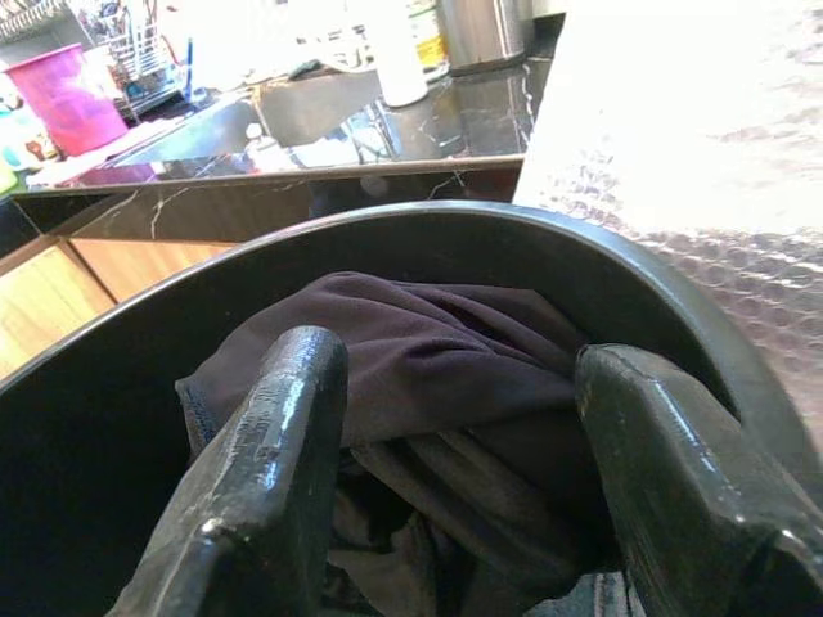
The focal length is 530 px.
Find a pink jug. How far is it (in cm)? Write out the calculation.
Pixel: (64, 98)
Edges: (40, 117), (96, 83)
Size in the image = sqrt((96 - 40)^2 + (117 - 83)^2) = 66 px
Actual size ≈ 13.7 cm
Distance = focal length * actual size / size in the image = 530 * 13.7 / 66 = 110.0 cm
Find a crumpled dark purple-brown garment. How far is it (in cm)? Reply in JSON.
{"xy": [425, 373], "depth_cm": 15.4}
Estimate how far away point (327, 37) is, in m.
1.043
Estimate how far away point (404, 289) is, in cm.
20.8
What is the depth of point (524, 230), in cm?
20.0
